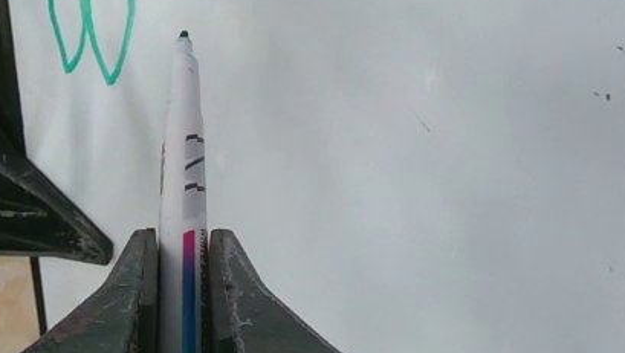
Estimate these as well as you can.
Is the spot at <83, 74> less than 10 cm out from the lens? Return a boolean. -> False
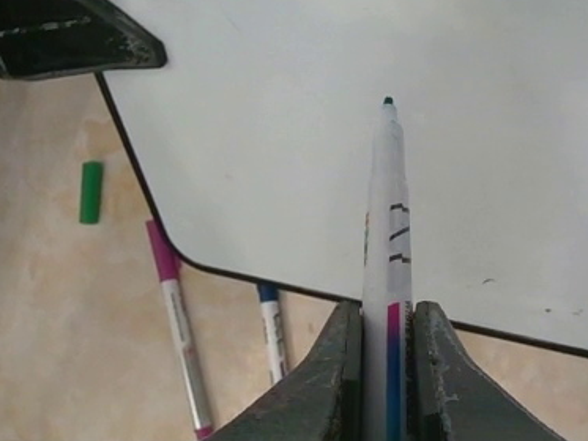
Is the spot at <10, 219> less than 40 cm out from the lens? Return a boolean. -> False
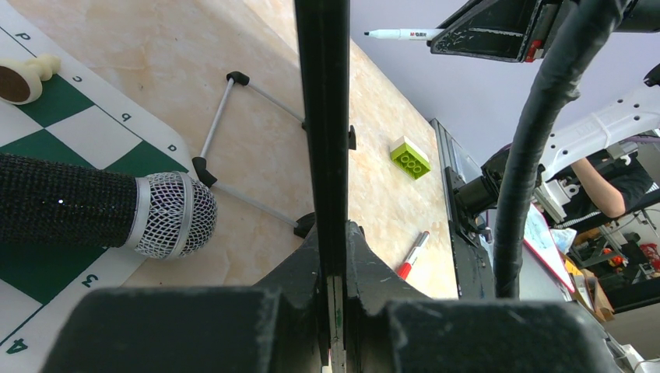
Is the spot at <44, 328> less than 6.4 cm out from the lens? Return a boolean. -> True
